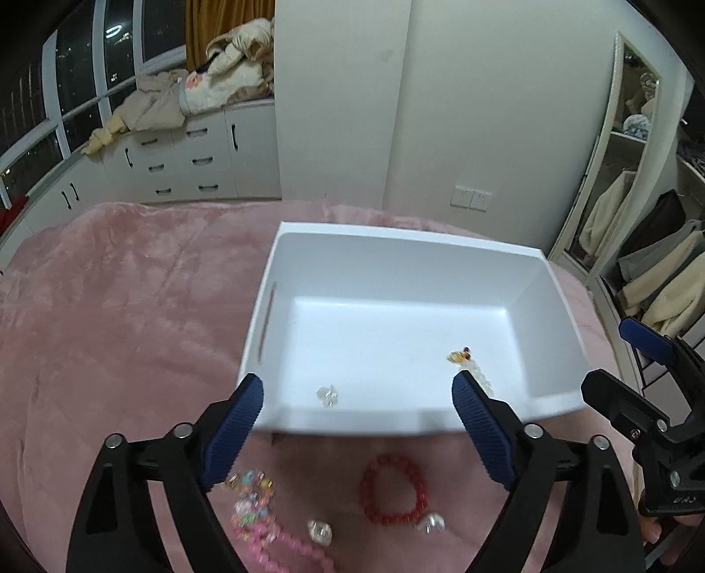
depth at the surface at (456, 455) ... 21 cm
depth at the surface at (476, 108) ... 70 cm
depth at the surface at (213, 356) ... 26 cm
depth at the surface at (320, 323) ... 30 cm
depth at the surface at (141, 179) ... 114 cm
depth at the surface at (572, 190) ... 85 cm
